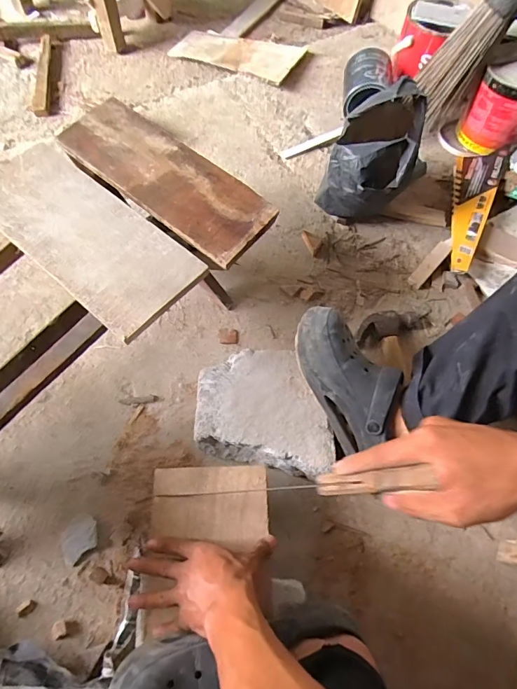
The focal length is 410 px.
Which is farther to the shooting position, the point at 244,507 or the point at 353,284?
the point at 353,284

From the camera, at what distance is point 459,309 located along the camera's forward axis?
2.480 feet

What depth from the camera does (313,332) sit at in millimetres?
556

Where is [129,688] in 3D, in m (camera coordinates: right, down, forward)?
(-0.116, 0.312, 0.370)

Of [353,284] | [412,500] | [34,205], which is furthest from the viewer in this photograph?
[353,284]

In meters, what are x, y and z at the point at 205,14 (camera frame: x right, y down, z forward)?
(-0.148, -0.926, 1.147)

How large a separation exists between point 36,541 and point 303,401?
17.01 inches

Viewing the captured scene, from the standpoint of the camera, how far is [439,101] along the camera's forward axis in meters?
0.848

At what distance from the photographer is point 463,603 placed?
56.4 centimetres

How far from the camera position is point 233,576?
0.412m

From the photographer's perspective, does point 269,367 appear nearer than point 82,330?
No

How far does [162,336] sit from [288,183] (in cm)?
43.0

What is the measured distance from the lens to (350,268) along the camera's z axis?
2.581ft

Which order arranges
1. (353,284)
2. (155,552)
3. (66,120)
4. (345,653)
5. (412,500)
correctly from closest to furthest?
(412,500) → (345,653) → (155,552) → (353,284) → (66,120)

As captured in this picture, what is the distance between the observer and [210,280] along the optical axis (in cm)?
72.0

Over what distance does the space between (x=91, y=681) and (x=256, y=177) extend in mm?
880

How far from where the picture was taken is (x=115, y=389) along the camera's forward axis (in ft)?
2.231

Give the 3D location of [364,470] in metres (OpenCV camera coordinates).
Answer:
(0.089, 0.106, 0.342)

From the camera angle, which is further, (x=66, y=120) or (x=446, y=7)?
(x=66, y=120)

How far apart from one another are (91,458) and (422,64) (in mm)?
1031

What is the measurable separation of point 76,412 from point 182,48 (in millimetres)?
967

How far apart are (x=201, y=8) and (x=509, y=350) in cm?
126.7

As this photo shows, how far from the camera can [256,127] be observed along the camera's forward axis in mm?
941
